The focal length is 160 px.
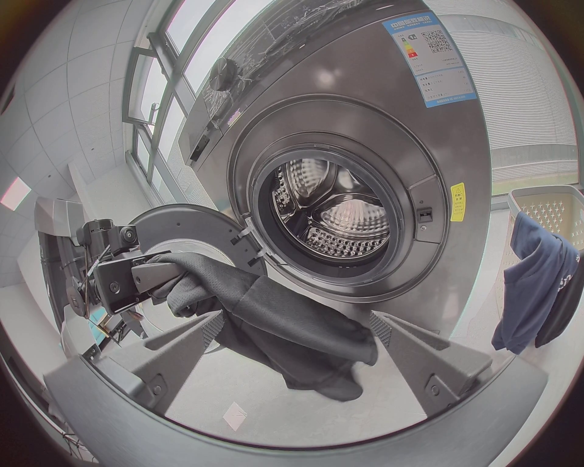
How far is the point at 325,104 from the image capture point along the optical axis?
0.537 ft

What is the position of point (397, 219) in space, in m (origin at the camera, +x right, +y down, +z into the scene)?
(0.158, -0.020, 0.210)

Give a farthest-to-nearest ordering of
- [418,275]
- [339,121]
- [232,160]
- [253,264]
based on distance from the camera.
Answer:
[253,264], [232,160], [418,275], [339,121]

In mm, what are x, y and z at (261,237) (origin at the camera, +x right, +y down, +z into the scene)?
(-87, 13, 434)

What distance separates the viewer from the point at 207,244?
0.36 m

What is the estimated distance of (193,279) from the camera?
4.38 inches

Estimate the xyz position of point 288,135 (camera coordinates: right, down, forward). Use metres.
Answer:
(-0.006, -0.152, 0.222)

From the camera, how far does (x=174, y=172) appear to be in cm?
204.0

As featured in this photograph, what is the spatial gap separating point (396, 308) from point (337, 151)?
1.202ft

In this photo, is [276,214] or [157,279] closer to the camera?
[157,279]

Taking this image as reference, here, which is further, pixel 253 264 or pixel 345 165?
pixel 253 264

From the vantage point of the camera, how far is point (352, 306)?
402mm

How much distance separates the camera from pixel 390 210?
0.21 metres

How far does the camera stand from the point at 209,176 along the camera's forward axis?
37.6 centimetres

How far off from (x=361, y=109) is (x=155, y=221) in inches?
17.36

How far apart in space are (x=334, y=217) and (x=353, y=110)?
1.541ft

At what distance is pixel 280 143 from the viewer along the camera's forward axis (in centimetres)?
23.6

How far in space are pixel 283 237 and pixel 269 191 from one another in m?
0.14

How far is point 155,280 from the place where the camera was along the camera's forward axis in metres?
0.12

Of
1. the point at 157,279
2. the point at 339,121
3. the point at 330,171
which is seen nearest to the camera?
the point at 157,279

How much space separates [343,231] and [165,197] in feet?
12.30

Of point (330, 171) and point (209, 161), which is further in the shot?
point (330, 171)

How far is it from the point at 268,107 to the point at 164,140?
2.62m
